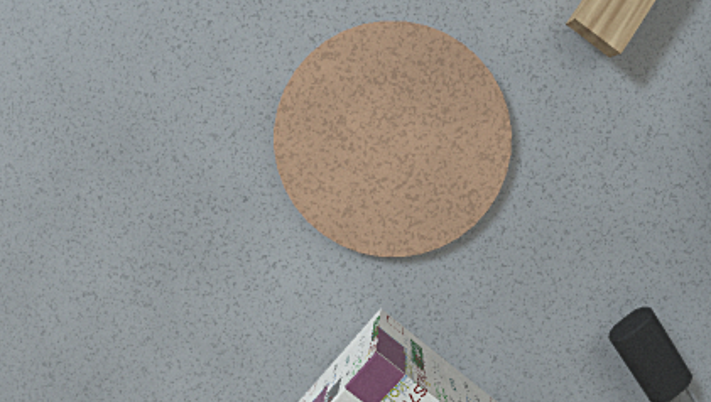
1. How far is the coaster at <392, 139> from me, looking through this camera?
about 0.246 m
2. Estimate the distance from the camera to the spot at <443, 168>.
about 0.245 m
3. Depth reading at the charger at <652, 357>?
about 0.234 m
